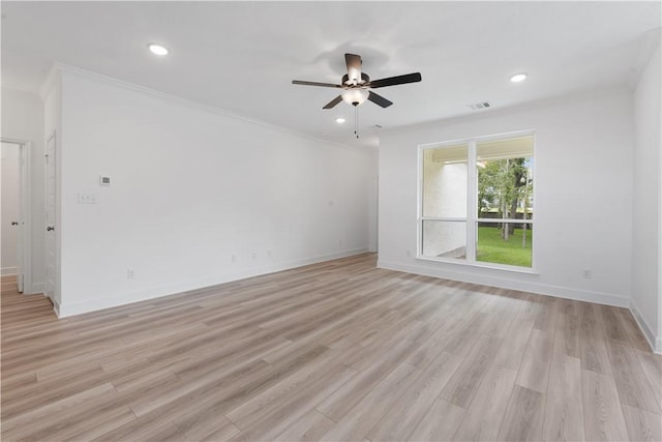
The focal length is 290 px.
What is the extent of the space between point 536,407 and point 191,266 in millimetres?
4311

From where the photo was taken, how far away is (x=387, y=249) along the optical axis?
5.98 metres

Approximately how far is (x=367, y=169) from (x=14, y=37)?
265 inches

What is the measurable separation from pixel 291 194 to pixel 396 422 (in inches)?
189

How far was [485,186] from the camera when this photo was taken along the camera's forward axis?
4953mm

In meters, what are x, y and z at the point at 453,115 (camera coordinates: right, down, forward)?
(2.05, -1.76, 4.80)

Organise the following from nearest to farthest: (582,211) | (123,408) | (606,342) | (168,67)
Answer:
(123,408), (606,342), (168,67), (582,211)

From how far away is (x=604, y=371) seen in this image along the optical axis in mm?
2207

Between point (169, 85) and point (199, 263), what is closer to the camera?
point (169, 85)

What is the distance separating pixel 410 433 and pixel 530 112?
15.3 ft

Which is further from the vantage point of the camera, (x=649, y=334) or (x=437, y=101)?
(x=437, y=101)

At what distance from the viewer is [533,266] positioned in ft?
14.3

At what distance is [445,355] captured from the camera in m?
2.45

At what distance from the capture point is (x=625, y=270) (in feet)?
12.0

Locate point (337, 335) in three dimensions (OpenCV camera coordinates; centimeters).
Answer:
(7, 113, 282)

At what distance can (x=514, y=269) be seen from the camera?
178 inches

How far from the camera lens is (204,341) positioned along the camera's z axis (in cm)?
272

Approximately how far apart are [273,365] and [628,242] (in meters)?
4.52

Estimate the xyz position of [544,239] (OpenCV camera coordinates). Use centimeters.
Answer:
(314, 27, 423)

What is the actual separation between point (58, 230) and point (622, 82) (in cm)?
690

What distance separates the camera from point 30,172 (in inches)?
164

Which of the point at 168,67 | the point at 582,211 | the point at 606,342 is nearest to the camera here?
the point at 606,342

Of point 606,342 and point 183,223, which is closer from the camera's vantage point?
point 606,342
